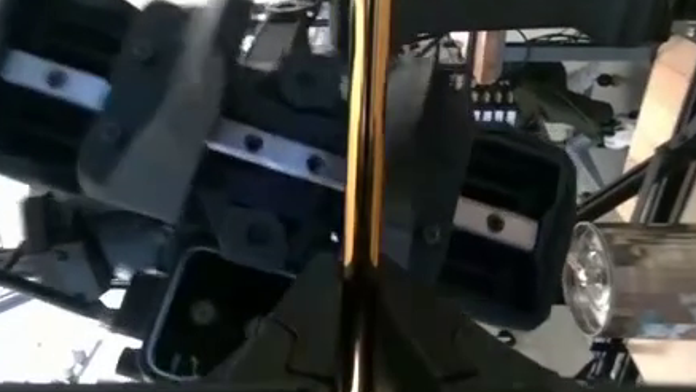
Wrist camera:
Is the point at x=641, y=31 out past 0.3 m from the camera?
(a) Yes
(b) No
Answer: a
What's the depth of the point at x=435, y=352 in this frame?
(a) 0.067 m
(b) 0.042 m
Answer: a
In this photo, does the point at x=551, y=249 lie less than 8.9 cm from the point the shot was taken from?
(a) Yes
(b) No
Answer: b
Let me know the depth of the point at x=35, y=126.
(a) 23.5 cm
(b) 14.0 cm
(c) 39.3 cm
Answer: b
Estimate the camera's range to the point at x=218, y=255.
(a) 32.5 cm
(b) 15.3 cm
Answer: b
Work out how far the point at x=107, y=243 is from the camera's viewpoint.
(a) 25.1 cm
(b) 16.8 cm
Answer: b
